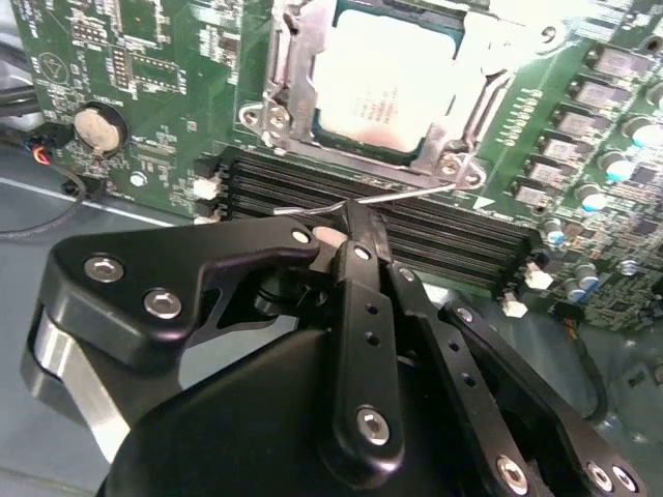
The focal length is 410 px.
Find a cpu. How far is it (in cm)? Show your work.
Location: (390, 88)
Edges: (317, 60), (446, 102)
Size in the image = sqrt((446 - 317)^2 + (102 - 60)^2) = 136 px
Physical size ≈ 4.8 cm
Depth = focal length * physical size / size in the image = 410 * 4.8 / 136 = 14.5 cm
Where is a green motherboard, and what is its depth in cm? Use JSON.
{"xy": [155, 84], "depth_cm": 16.7}
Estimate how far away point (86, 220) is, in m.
0.20
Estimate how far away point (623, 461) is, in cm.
8.5
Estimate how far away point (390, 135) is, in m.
0.16
